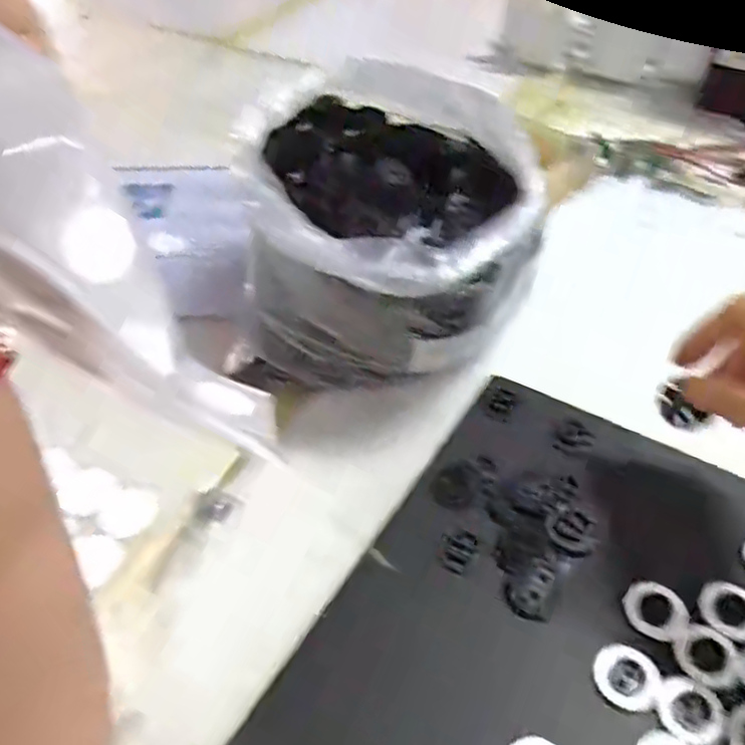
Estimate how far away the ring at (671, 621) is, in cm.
34.2
